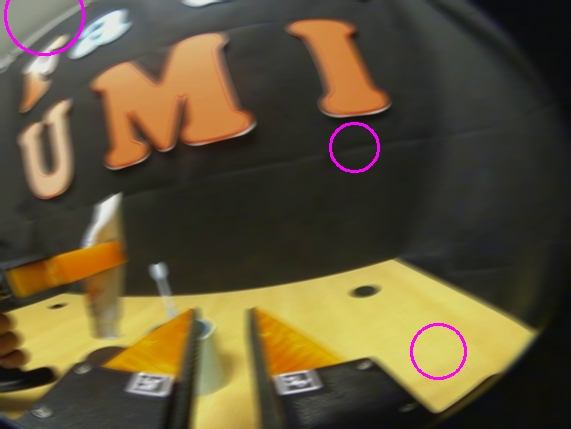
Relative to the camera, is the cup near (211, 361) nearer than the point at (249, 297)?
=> yep
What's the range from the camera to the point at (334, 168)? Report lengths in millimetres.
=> 497 millimeters
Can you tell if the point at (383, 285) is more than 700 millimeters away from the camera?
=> nope
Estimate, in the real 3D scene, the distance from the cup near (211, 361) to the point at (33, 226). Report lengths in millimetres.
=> 927 millimeters
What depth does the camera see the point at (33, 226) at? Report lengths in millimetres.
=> 532 millimeters
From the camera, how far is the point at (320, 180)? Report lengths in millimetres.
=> 504 millimeters
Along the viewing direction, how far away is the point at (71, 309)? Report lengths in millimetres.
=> 450 millimeters
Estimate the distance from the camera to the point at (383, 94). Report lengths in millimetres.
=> 452 millimeters
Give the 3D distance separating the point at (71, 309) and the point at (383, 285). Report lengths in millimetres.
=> 822 millimeters
